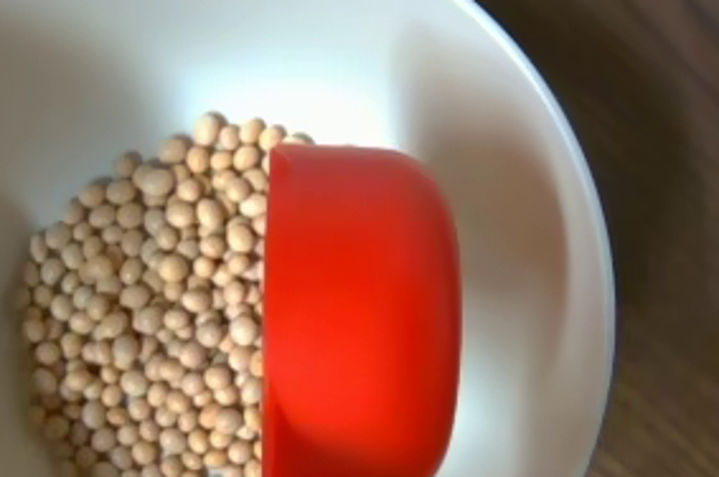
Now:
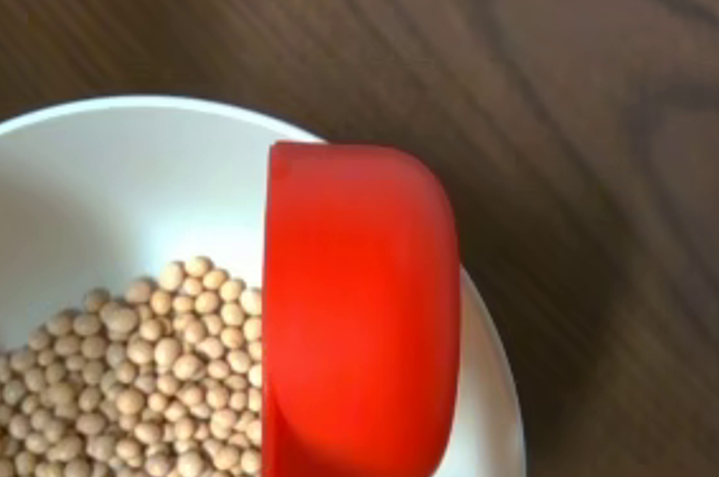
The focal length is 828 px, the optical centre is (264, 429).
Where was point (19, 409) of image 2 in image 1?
[59, 289]
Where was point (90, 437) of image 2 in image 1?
[135, 311]
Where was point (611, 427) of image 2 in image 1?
[701, 260]
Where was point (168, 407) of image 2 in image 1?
[215, 271]
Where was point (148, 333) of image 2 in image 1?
[186, 194]
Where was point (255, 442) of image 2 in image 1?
hidden
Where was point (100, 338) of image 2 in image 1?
[136, 205]
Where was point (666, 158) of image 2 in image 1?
out of view
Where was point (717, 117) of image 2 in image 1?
out of view
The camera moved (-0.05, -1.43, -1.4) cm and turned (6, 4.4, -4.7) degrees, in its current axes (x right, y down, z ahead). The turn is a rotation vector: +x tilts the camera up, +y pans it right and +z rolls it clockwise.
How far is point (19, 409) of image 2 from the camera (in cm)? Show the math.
Match in image 1: (59, 289)
Lens distortion: small
With the camera's turn undone = (59, 289) rotated by (-6, -4.4, 4.7) degrees = (2, 356)
Shift in y = 356 − 409 = -53 px
Pixels from centre = 356 − 429 = -73 px
Depth = (focal length × move down − pixels from centre × move ahead) ÷ shift = (828 × (-1.43) − (-73) × (-1.4)) ÷ (-53) = (-1184.04 − 102.2) ÷ (-53) = -1286.24 ÷ (-53) = 24.3 cm
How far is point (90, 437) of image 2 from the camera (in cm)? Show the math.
Match in image 1: (135, 311)
Lens distortion: small
With the camera's turn undone = (135, 311) rotated by (-6, -4.4, 4.7) degrees = (77, 385)
Shift in y = 385 − 437 = -52 px
Pixels from centre = 385 − 429 = -44 px
Depth = (focal length × move down − pixels from centre × move ahead) ÷ shift = (828 × (-1.43) − (-44) × (-1.4)) ÷ (-52) = (-1184.04 − 61.6) ÷ (-52) = -1245.64 ÷ (-52) = 24.0 cm
